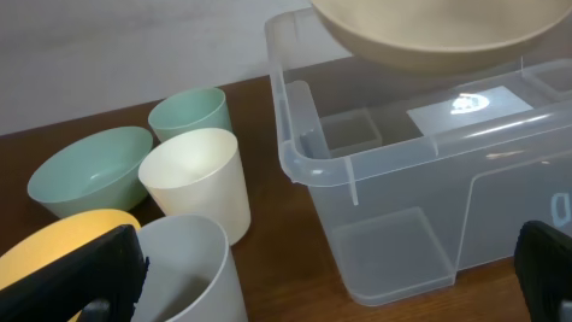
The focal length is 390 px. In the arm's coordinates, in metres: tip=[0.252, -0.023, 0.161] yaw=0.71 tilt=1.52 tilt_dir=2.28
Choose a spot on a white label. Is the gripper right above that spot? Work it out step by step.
White label: pixel (469, 109)
Spot straight below the gripper: below the picture
Offset right in the picture ≈ 0.130 m
Offset up in the picture ≈ 0.317 m
Picture right, in the arm's axes = (cos(yaw), sin(yaw)) = (cos(0.71), sin(0.71)) = (0.758, 0.652)
Picture up, in the arm's axes = (-sin(yaw), cos(yaw)) = (-0.652, 0.758)
Move = offset right · picture right + offset up · picture up = 0.130 · (0.758, 0.652) + 0.317 · (-0.652, 0.758) = (-0.108, 0.325) m
Goal = tip + move = (0.252, -0.023) + (-0.108, 0.325) = (0.144, 0.302) m
Distance to move = √((-0.108)² + 0.325²) = 0.342 m
Lined up (within 0.02 m)? 0.342 ≥ 0.02, so no
